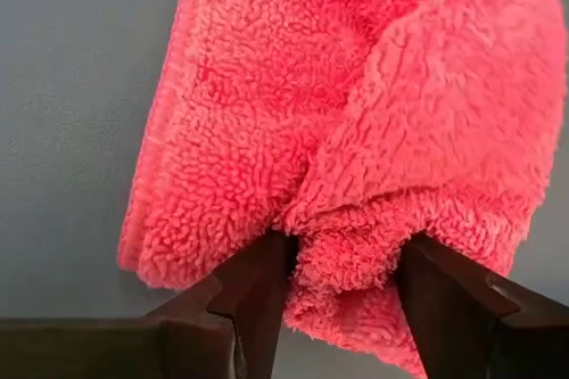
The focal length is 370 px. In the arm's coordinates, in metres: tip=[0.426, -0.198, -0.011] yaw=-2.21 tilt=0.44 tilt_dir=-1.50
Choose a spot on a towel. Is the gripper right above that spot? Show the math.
Towel: at (356, 118)
Going straight down, the gripper lands at: (336, 244)
Gap right in the image ≈ -0.004 m
Gap up in the image ≈ 0.036 m
Image right, in the arm's axes = (cos(yaw), sin(yaw)) = (cos(-2.21), sin(-2.21)) = (-0.597, -0.803)
Image up, in the arm's axes = (-sin(yaw), cos(yaw)) = (0.803, -0.597)
Move = gap right × image right + gap up × image up = -0.004 × (-0.597, -0.803) + 0.036 × (0.803, -0.597) = (0.031, -0.018) m
Target = tip + move = (0.426, -0.198) + (0.031, -0.018) = (0.457, -0.216) m
Length of the move = √(0.031² + (-0.018)²) = 0.036 m
Lined up (within 0.02 m)? 0.036 ≥ 0.02, so no
